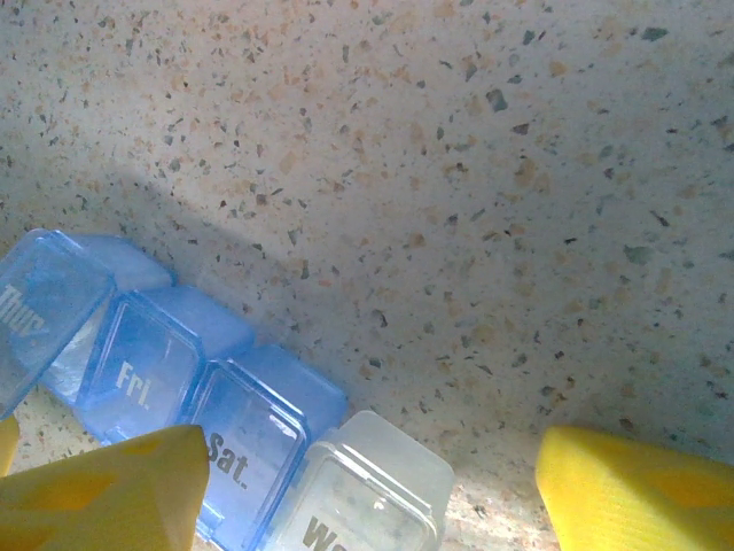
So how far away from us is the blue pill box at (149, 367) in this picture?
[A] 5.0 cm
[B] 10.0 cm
B
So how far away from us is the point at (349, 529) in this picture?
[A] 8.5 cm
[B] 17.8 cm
A
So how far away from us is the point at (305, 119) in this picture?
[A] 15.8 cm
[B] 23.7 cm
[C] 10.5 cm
C
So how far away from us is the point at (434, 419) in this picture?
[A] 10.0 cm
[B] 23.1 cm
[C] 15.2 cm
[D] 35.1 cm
A
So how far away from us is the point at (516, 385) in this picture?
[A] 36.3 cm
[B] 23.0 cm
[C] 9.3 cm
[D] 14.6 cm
C
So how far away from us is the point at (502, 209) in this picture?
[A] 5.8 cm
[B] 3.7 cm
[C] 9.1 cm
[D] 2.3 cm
C
